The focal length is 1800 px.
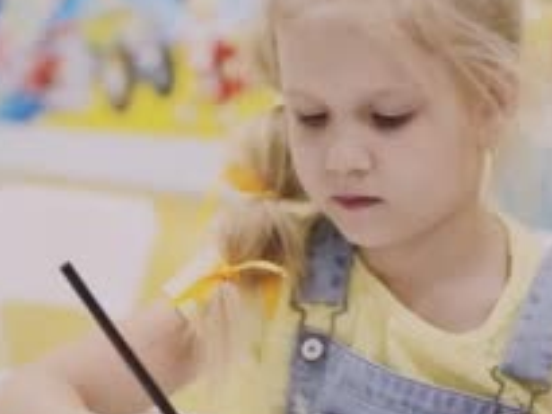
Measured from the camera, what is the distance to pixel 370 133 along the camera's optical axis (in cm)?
130

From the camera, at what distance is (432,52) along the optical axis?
1.31 meters

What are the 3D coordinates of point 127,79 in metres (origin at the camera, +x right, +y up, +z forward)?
(-0.22, 0.19, 2.76)

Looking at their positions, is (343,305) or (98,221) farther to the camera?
(98,221)

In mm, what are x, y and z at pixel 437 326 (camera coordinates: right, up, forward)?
(124, -92, 1383)

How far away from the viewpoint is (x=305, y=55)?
1.31 m

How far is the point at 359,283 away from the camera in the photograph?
4.63 feet

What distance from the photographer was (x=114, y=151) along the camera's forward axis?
2.79 metres

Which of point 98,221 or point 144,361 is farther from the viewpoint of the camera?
point 98,221

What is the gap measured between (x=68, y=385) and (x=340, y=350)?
0.21 m

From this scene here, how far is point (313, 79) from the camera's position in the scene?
4.27 feet

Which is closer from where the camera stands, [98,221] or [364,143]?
[364,143]

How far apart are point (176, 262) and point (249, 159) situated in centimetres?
121

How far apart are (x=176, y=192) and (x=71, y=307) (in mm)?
230

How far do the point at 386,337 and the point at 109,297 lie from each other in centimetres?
96

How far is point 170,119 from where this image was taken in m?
2.69

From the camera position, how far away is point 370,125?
1.30 metres

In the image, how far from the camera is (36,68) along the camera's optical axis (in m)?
2.93

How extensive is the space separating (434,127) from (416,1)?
0.09 metres

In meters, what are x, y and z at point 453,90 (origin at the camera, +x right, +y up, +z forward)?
(0.13, 0.09, 1.33)

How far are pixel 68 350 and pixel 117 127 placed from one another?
4.79ft
